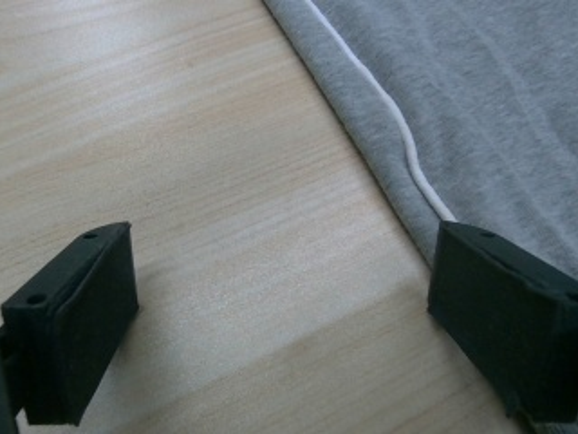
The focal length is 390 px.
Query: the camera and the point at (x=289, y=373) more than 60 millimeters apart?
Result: yes
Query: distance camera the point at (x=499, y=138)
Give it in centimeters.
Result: Its depth is about 14.4 centimeters.
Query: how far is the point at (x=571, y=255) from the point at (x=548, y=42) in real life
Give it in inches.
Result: They're about 3.8 inches apart.
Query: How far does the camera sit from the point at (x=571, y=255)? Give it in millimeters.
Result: 127 millimeters or so.
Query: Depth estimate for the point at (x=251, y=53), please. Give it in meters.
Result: It's roughly 0.157 meters from the lens.
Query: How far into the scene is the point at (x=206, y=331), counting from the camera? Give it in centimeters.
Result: It's roughly 10.9 centimeters from the lens.
